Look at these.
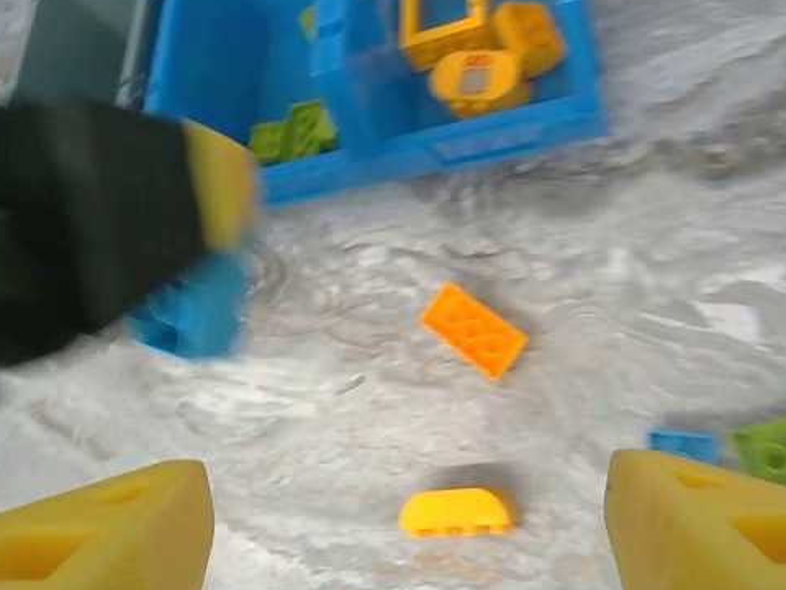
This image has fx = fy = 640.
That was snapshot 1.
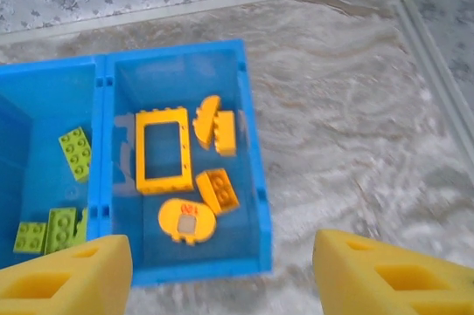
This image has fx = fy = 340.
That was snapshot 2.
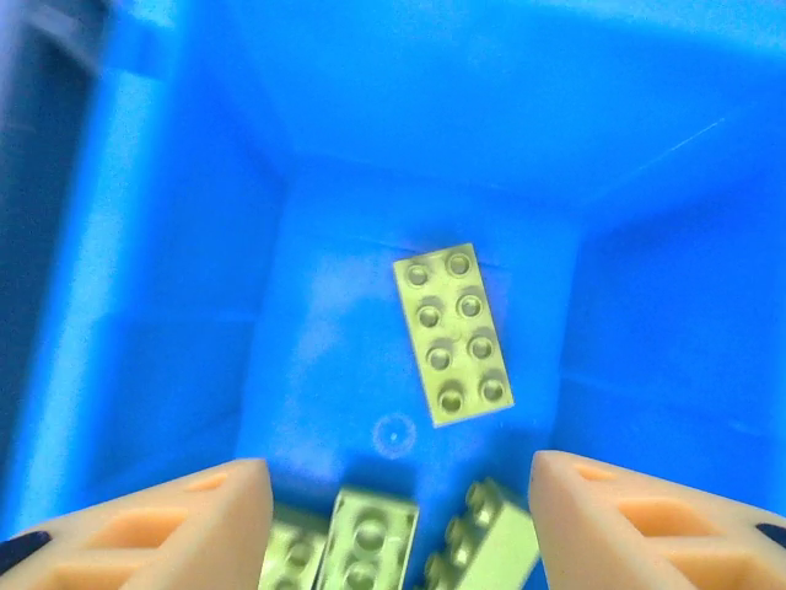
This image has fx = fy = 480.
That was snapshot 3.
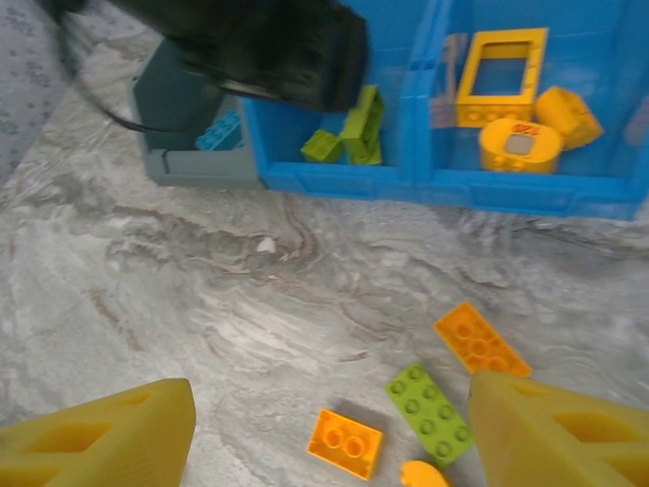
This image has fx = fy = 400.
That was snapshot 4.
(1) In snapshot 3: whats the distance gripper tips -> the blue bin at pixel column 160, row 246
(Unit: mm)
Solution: Approximately 71 mm.
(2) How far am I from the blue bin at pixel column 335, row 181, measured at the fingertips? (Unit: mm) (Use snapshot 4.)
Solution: It's 275 mm.
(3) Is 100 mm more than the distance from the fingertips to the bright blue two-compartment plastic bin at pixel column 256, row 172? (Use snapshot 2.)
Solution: no
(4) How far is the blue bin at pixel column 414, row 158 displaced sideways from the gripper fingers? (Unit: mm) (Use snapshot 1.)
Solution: That's 10 mm right.
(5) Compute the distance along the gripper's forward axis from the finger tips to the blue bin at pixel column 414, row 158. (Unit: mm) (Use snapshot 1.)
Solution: 335 mm along the approach axis.
